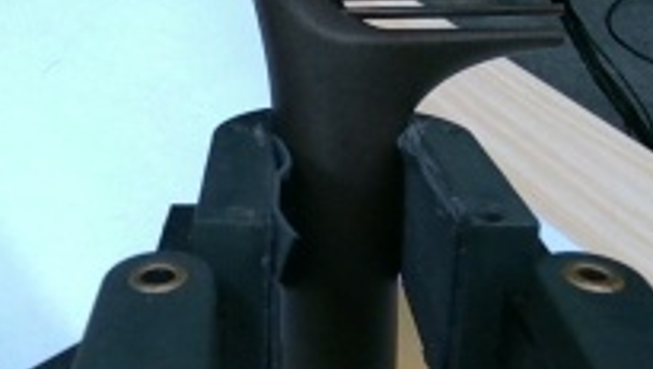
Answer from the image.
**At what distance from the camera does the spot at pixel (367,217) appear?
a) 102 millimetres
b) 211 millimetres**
a)

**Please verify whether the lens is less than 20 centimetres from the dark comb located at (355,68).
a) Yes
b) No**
a)

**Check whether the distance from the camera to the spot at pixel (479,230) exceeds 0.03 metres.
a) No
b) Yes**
b)

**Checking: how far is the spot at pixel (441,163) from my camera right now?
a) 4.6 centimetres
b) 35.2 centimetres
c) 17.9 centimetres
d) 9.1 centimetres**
d)

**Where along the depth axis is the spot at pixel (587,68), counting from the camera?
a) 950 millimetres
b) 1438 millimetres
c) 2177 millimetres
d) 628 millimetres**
b)

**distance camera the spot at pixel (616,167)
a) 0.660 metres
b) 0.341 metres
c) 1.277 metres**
b)

